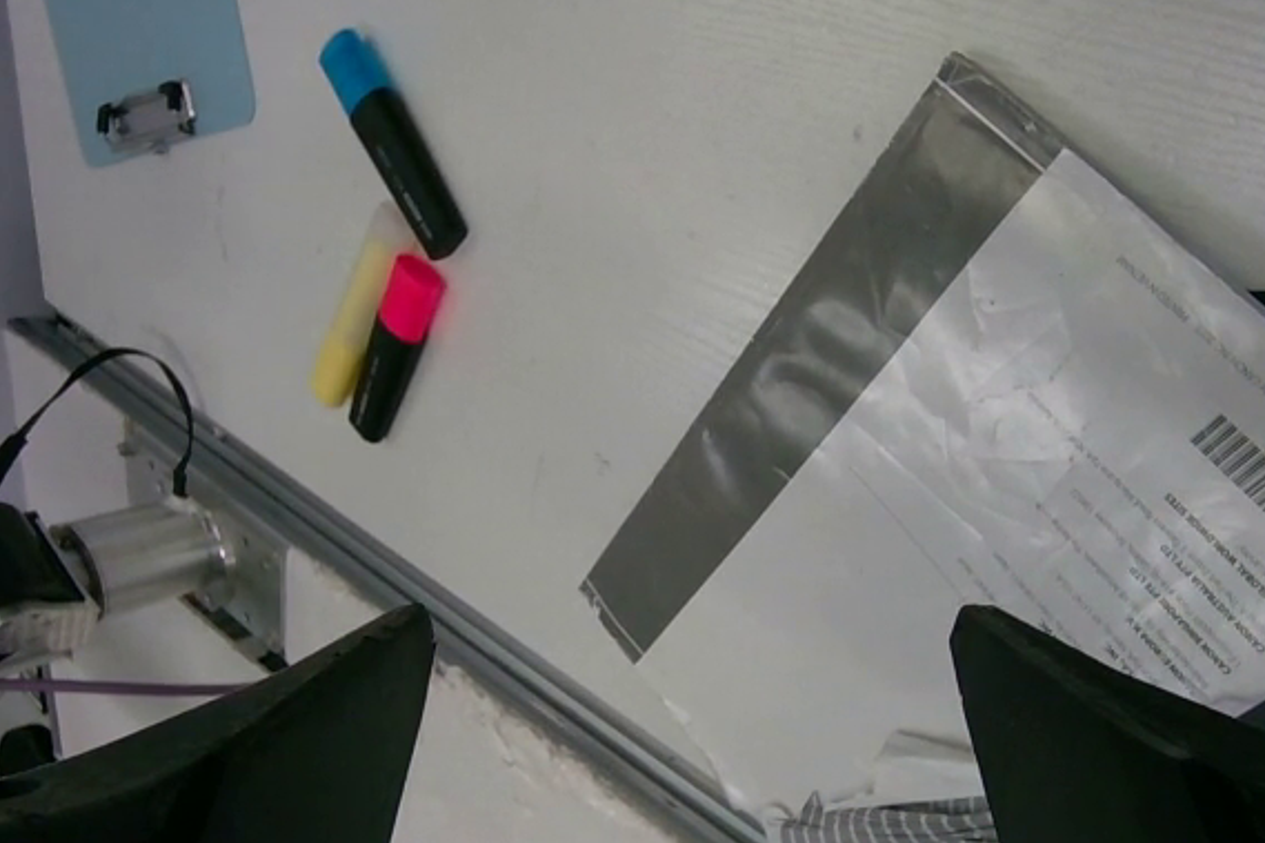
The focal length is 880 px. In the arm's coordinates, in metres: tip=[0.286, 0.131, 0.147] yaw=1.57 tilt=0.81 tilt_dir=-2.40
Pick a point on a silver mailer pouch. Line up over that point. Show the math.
Silver mailer pouch: at (1021, 465)
Going straight down, the gripper lands at: (971, 460)
Gap right in the picture ≈ 0.015 m
Gap up in the picture ≈ 0.000 m
Picture right, in the arm's axes = (cos(yaw), sin(yaw)) = (cos(1.57), sin(1.57)) = (0.001, 1.000)
Picture up, in the arm's axes = (-sin(yaw), cos(yaw)) = (-1.000, 0.001)
Move = gap right × picture right + gap up × picture up = 0.015 × (0.001, 1.000) + 0.000 × (-1.000, 0.001) = (0.000, 0.015) m
Goal = tip + move = (0.286, 0.131) + (0.000, 0.015) = (0.286, 0.146) m
Distance to move = √(0.000² + 0.015²) = 0.015 m
Already lined up (within 0.02 m)? 0.015 < 0.02, so yes
